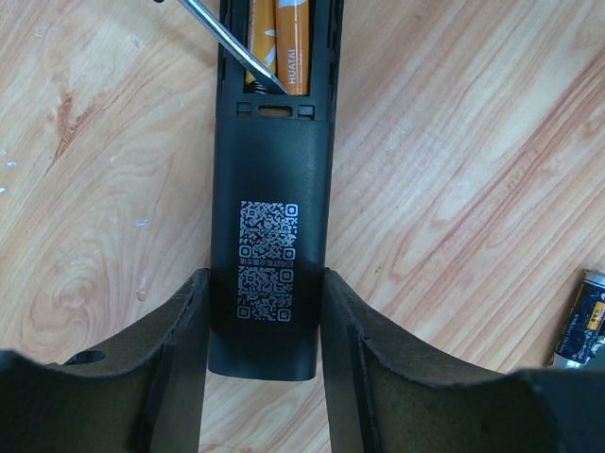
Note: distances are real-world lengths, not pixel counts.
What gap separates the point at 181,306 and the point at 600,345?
156 mm

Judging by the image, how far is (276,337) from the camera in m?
0.14

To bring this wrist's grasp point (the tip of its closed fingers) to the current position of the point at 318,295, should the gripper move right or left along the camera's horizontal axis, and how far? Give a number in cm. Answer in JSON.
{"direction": "right", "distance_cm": 1.8}

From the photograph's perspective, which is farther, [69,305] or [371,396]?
[69,305]

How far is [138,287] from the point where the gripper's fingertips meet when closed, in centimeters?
4.9

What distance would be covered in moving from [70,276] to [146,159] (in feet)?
0.18

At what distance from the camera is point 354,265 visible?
0.15 m

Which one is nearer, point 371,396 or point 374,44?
point 371,396

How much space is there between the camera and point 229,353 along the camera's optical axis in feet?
0.45

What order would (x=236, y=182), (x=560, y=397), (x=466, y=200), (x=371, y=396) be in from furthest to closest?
(x=466, y=200)
(x=236, y=182)
(x=371, y=396)
(x=560, y=397)

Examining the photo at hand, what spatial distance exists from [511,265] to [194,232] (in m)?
0.12

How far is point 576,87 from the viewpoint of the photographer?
14.8 cm

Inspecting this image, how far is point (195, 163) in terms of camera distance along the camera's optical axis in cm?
14.4

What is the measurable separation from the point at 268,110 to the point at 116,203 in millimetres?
65

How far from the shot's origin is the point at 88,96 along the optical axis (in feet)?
0.46

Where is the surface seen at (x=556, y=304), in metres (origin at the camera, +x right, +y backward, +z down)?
(0.095, -0.160, 0.029)

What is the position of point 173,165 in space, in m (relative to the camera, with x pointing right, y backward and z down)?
(-0.047, -0.144, -0.022)

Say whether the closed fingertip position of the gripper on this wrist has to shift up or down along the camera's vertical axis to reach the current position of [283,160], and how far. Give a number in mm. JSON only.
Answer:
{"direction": "up", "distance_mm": 40}

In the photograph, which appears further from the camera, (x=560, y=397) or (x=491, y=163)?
(x=491, y=163)

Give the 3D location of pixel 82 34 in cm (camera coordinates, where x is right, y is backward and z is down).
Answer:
(-7.6, -13.6, -6.7)

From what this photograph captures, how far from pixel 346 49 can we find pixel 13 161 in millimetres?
126

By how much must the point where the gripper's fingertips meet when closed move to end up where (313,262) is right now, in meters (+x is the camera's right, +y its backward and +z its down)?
(0.016, 0.012, -0.007)

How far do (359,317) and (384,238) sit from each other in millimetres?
56

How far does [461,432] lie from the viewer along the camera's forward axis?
53 millimetres

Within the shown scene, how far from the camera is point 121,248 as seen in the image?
0.15 metres

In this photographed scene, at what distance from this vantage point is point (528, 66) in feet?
0.48

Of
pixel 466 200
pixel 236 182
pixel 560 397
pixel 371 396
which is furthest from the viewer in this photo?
pixel 466 200
